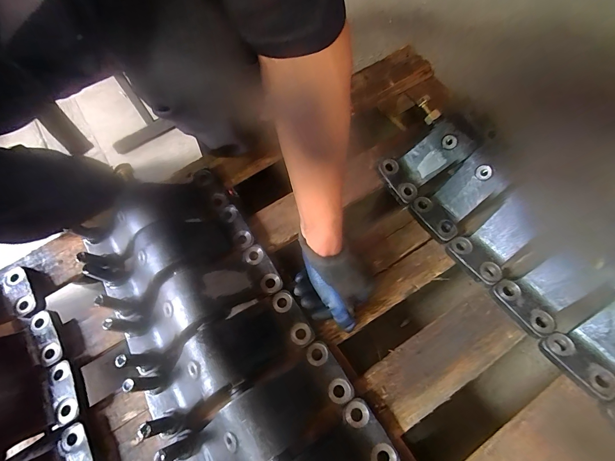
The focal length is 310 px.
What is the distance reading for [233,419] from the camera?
32.8 cm

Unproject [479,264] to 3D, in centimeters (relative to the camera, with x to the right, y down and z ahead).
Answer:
(24.8, 4.9, 44.7)

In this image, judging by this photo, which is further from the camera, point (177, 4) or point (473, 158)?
point (473, 158)

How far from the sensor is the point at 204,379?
1.140ft

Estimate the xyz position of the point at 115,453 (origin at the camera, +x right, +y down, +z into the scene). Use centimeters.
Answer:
(-24.2, 28.1, 39.3)

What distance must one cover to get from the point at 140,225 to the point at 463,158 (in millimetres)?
481

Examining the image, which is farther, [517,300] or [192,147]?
[192,147]

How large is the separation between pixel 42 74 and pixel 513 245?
0.67 m

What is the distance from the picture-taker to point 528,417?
14.87 inches

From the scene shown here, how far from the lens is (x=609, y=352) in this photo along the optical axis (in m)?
0.37

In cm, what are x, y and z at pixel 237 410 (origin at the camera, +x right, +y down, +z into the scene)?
(-7.4, 19.1, 33.0)

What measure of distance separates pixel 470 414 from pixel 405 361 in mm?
208

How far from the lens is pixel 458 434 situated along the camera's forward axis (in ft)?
1.59

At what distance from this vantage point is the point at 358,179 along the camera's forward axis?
1.887ft

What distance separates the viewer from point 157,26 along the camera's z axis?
231 mm

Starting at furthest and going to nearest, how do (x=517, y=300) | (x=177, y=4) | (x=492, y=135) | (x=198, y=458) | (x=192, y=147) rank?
(x=192, y=147) → (x=492, y=135) → (x=517, y=300) → (x=198, y=458) → (x=177, y=4)

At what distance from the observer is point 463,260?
0.45 meters

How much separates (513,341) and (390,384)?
174mm

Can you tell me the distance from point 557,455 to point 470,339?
5.75 inches

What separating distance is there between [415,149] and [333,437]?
42.1cm

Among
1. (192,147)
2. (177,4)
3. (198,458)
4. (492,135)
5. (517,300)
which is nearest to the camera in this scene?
(177,4)

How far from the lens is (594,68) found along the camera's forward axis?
1.498 feet
